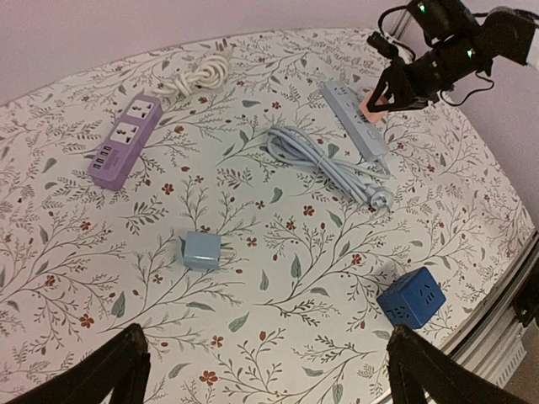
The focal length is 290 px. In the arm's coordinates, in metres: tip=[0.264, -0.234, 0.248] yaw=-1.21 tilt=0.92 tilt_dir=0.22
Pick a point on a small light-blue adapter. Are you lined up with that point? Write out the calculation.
Small light-blue adapter: pixel (201, 251)
Where the gripper would land if lowered vertically: (229, 337)
Offset right in the picture ~ -0.037 m
Offset up in the picture ~ 0.096 m
Picture right, in the arm's axes = (cos(yaw), sin(yaw)) = (cos(-1.21), sin(-1.21)) = (0.353, -0.936)
Picture up, in the arm's axes = (-sin(yaw), cos(yaw)) = (0.936, 0.353)
Move = offset right * picture right + offset up * picture up = -0.037 * (0.353, -0.936) + 0.096 * (0.936, 0.353) = (0.077, 0.069) m
Goal = tip + move = (0.264, -0.234) + (0.077, 0.069) = (0.341, -0.165) m
Distance to move = sqrt(0.077**2 + 0.069**2) = 0.103 m
Lined up (within 0.02 m)? 0.103 >= 0.02, so no
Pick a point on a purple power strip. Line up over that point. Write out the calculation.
Purple power strip: pixel (125, 140)
Where the gripper would land if lowered vertically: (229, 337)
Offset right in the picture ~ -0.165 m
Offset up in the picture ~ 0.242 m
Picture right, in the arm's axes = (cos(yaw), sin(yaw)) = (cos(-1.21), sin(-1.21)) = (0.353, -0.936)
Picture up, in the arm's axes = (-sin(yaw), cos(yaw)) = (0.936, 0.353)
Move = offset right * picture right + offset up * picture up = -0.165 * (0.353, -0.936) + 0.242 * (0.936, 0.353) = (0.168, 0.240) m
Goal = tip + move = (0.264, -0.234) + (0.168, 0.240) = (0.432, 0.006) m
Distance to move = sqrt(0.168**2 + 0.240**2) = 0.293 m
Lined up before the move (within 0.02 m)? 0.293 >= 0.02, so no
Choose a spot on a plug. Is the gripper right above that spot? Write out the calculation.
Plug: pixel (374, 114)
Where the gripper would land if lowered vertically: (229, 337)
Offset right in the picture ~ 0.214 m
Offset up in the picture ~ 0.332 m
Picture right, in the arm's axes = (cos(yaw), sin(yaw)) = (cos(-1.21), sin(-1.21)) = (0.353, -0.936)
Picture up, in the arm's axes = (-sin(yaw), cos(yaw)) = (0.936, 0.353)
Move = offset right * picture right + offset up * picture up = 0.214 * (0.353, -0.936) + 0.332 * (0.936, 0.353) = (0.386, -0.083) m
Goal = tip + move = (0.264, -0.234) + (0.386, -0.083) = (0.650, -0.317) m
Distance to move = sqrt(0.386**2 + (-0.083)**2) = 0.395 m
Lined up (within 0.02 m)? 0.395 >= 0.02, so no
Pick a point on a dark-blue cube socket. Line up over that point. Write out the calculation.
Dark-blue cube socket: pixel (410, 297)
Where the gripper would land if lowered vertically: (229, 337)
Offset right in the picture ~ 0.211 m
Offset up in the picture ~ 0.037 m
Picture right, in the arm's axes = (cos(yaw), sin(yaw)) = (cos(-1.21), sin(-1.21)) = (0.353, -0.936)
Picture up, in the arm's axes = (-sin(yaw), cos(yaw)) = (0.936, 0.353)
Move = offset right * picture right + offset up * picture up = 0.211 * (0.353, -0.936) + 0.037 * (0.936, 0.353) = (0.109, -0.184) m
Goal = tip + move = (0.264, -0.234) + (0.109, -0.184) = (0.373, -0.418) m
Distance to move = sqrt(0.109**2 + (-0.184)**2) = 0.214 m
Lined up before the move (within 0.02 m)? 0.214 >= 0.02, so no
